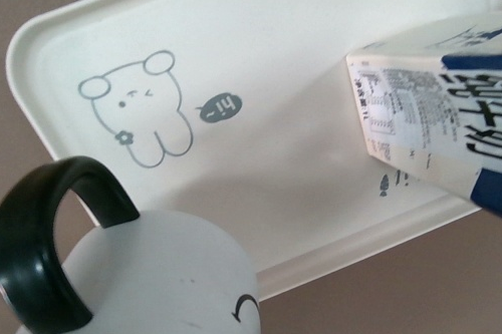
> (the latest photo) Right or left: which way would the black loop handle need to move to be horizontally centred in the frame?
right
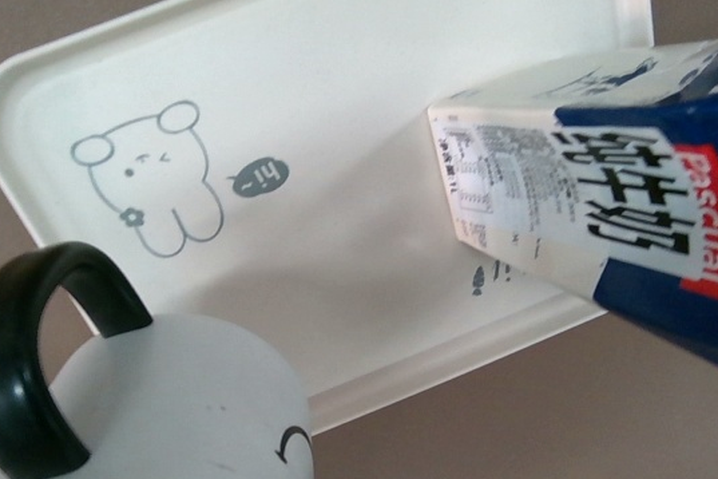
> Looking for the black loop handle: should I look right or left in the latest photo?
left
